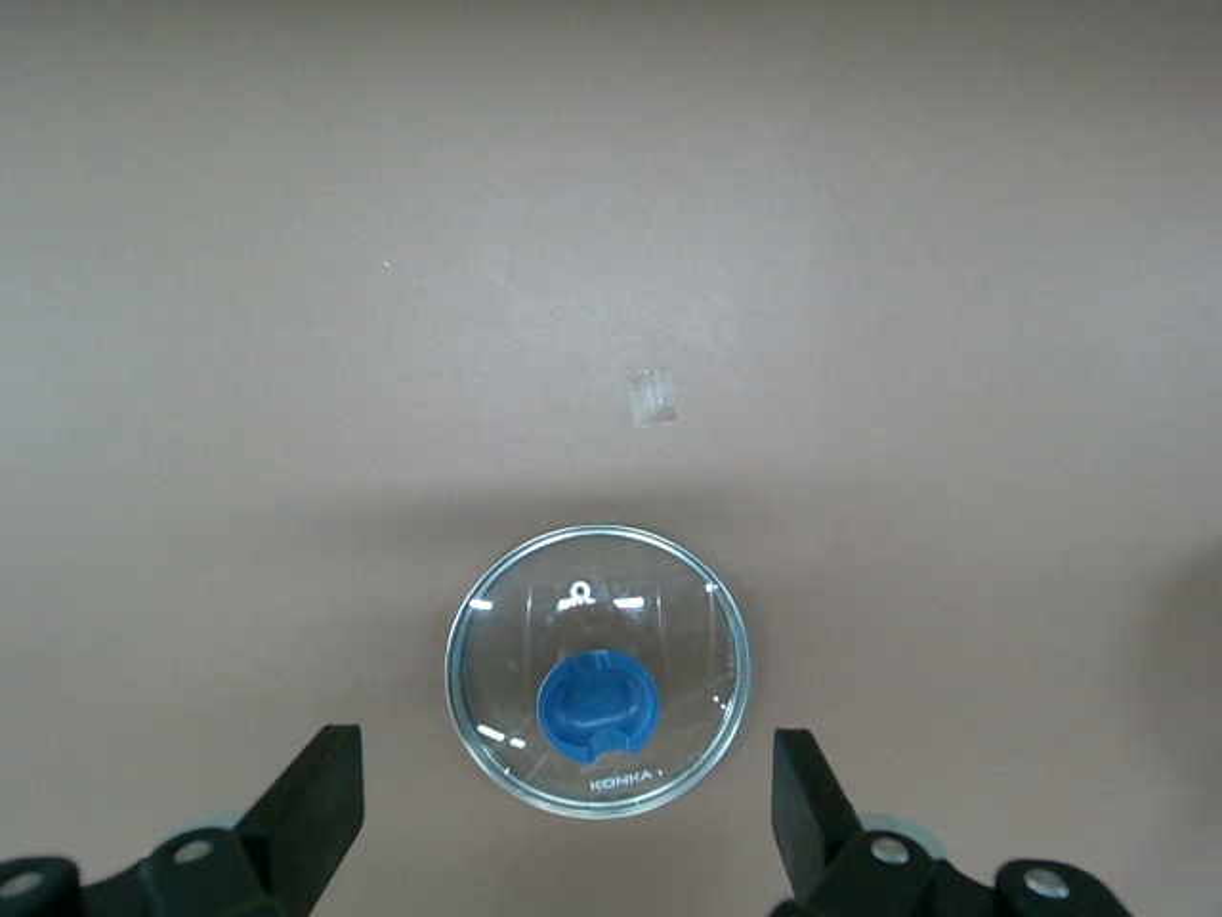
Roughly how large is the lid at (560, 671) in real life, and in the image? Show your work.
Actual size ≈ 17.1 cm
Endpoints: (447, 671), (749, 671)
Apparent size = 749 - 447 = 302 px
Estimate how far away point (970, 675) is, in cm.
43.1
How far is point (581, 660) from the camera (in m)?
0.37
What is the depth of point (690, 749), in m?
0.43
